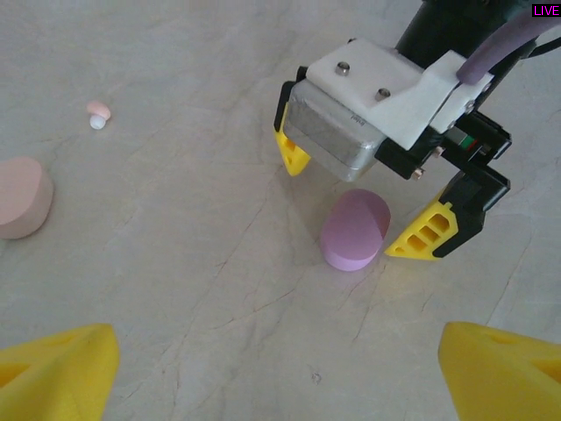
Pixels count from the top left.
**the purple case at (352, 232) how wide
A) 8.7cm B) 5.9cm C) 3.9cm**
C

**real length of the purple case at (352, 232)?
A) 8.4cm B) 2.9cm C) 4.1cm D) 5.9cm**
D

